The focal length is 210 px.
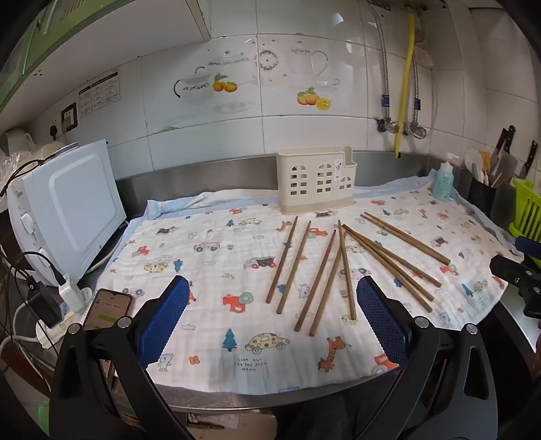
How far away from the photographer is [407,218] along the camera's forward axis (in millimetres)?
435

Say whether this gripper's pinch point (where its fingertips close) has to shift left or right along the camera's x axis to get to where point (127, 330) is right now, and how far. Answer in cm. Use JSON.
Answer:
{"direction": "left", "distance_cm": 5.5}

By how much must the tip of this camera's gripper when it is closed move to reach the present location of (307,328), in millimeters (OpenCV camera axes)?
(43, 100, 100)

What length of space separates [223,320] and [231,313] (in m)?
0.01

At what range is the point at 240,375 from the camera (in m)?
0.18

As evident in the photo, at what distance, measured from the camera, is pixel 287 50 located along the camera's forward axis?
430 millimetres

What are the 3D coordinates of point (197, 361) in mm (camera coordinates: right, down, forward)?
(-87, 165, 187)

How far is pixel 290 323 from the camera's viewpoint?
0.24 metres

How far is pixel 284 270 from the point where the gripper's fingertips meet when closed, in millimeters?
202

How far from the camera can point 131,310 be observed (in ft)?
0.79

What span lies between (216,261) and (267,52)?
53.0 cm

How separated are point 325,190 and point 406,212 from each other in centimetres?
22.9

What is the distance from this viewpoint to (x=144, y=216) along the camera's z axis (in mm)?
509

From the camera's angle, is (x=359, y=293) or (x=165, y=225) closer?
(x=359, y=293)

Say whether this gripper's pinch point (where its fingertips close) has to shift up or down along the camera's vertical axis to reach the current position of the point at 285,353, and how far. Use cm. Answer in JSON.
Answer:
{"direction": "down", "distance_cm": 11.8}

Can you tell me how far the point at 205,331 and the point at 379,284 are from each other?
25.7 centimetres

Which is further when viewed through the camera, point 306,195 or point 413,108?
point 413,108

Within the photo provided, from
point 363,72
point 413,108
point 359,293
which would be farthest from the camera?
point 413,108

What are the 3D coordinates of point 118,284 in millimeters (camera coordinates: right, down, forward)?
(-278, 118, 287)

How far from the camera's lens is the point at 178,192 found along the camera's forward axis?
0.55 metres

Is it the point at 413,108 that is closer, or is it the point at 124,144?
the point at 124,144

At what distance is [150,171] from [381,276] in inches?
24.73

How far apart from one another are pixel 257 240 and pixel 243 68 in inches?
17.38

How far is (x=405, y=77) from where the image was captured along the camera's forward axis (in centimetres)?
43.4

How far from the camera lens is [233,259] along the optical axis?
35.4 cm

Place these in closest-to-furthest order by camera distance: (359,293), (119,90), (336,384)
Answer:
(359,293) → (336,384) → (119,90)

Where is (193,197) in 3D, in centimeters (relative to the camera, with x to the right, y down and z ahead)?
(-21.8, -6.0, 54.4)
